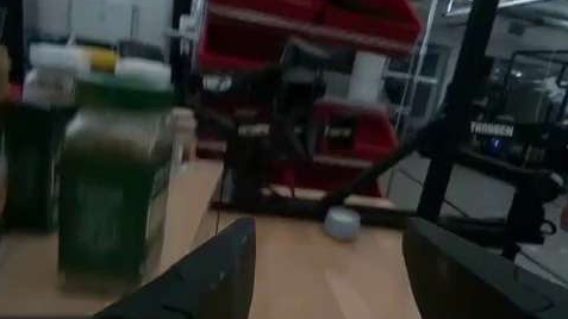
**Say which is more distant from the camera: the spot at pixel (85, 102) or the spot at pixel (179, 212).**
the spot at pixel (179, 212)

**Measure the spot at pixel (409, 23) to the spot at pixel (192, 242), straight line.**
2005 millimeters

**Compared with the spot at pixel (409, 23), is the spot at pixel (418, 145) farther from the camera?**
no

**Need depth of the spot at pixel (192, 242) from the camera.**
264 millimeters

**Guess how far the spot at pixel (80, 183) is from the lens.**
176 millimeters

